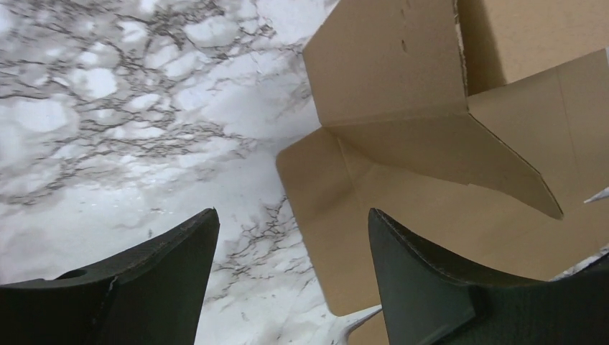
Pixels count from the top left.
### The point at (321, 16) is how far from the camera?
0.258 meters

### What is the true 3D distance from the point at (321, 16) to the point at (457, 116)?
0.193 meters

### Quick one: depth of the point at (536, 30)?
0.088 meters

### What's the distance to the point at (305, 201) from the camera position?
0.267 meters

